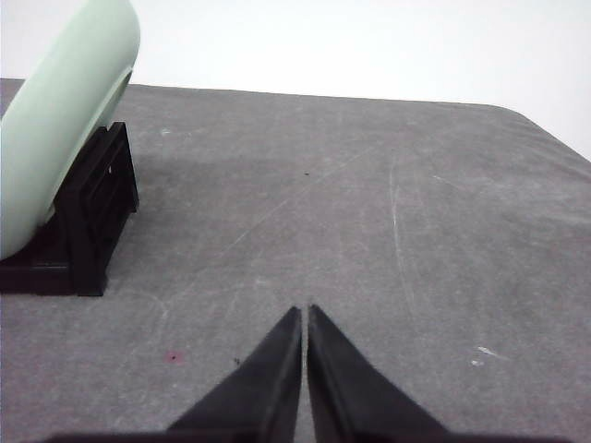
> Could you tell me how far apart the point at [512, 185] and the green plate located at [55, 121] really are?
It's about 0.451 m.
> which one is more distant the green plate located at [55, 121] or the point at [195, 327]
The point at [195, 327] is more distant.
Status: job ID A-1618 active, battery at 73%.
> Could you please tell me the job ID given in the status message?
Job ID A-1618
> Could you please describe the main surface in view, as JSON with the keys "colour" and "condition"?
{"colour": "grey", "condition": "scuffed and marked"}
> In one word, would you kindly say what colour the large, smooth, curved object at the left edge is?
Green
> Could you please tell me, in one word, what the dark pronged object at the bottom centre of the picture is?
Gripper
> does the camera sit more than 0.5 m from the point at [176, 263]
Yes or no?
no
